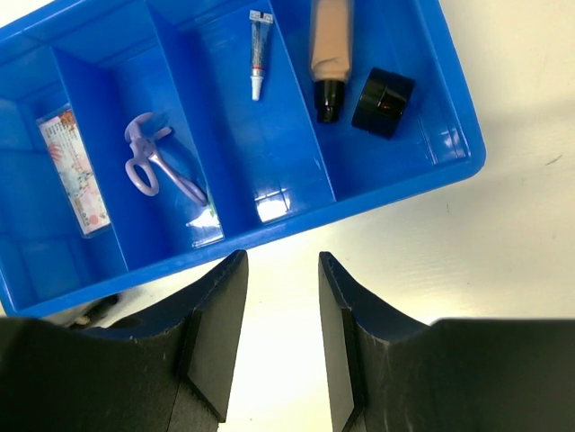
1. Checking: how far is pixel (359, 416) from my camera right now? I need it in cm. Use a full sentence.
Pixel (359, 416) appears at a camera distance of 6.7 cm.
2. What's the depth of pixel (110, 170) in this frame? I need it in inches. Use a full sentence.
Pixel (110, 170) has a depth from the camera of 11.0 in.
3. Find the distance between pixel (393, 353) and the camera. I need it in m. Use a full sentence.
The depth of pixel (393, 353) is 0.044 m.
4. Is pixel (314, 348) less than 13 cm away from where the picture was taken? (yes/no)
No
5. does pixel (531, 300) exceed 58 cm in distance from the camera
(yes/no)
No
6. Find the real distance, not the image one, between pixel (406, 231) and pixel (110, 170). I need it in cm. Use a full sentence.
The real-world distance between pixel (406, 231) and pixel (110, 170) is approximately 24.4 cm.
